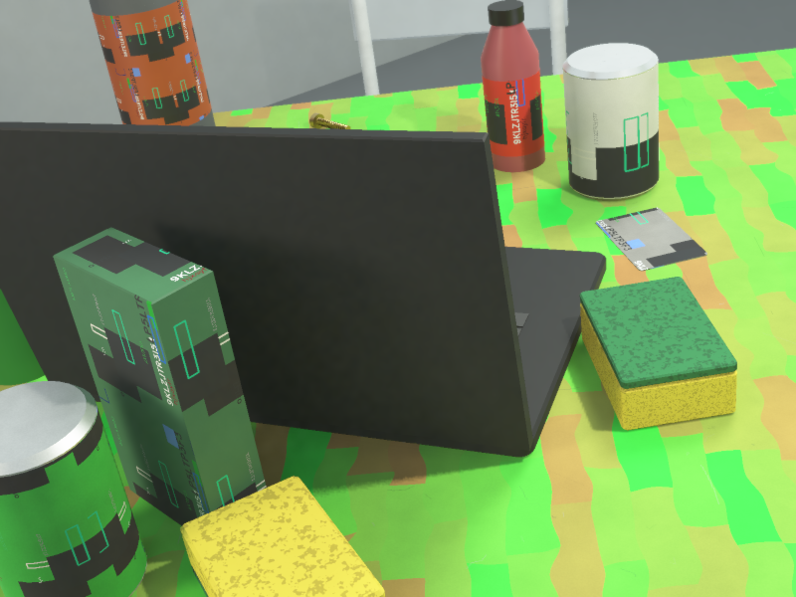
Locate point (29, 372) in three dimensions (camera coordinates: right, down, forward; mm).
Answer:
(-258, 52, 771)

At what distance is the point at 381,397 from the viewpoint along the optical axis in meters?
0.640

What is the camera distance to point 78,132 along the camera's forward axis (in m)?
0.583

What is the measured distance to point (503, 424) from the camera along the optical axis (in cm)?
62.0

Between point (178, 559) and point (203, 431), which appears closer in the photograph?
point (203, 431)

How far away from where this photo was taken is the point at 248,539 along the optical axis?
55.7cm

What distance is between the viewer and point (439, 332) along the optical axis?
1.935ft

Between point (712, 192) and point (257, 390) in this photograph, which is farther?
point (712, 192)

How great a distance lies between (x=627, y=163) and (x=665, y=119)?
17.3cm

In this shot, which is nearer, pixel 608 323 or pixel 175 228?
pixel 175 228

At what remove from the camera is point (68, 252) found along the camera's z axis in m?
0.574

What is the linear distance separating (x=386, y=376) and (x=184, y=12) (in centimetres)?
54.2

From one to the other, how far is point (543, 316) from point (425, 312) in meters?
0.176

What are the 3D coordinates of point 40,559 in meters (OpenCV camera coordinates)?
(-0.174, 0.127, 0.535)

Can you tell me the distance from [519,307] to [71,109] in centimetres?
290.8

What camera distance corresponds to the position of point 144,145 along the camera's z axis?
573mm

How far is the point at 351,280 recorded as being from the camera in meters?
0.586
